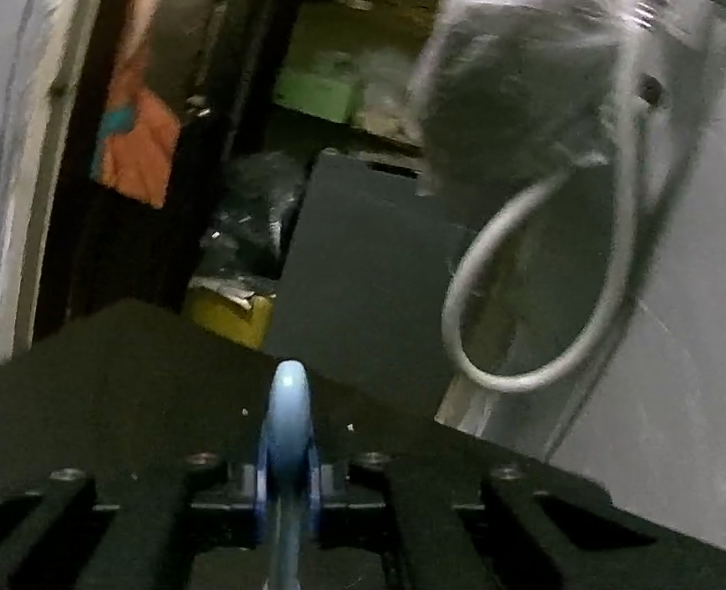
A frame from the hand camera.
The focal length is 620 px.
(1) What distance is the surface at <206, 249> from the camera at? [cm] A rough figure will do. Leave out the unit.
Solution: 172
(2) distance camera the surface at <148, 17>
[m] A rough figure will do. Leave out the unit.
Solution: 1.59
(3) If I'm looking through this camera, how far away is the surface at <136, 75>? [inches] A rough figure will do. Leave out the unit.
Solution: 64
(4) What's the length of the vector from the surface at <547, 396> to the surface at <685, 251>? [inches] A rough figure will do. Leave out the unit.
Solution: 11
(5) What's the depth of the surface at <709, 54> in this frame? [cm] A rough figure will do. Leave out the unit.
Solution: 58
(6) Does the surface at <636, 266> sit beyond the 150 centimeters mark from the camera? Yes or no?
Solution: no
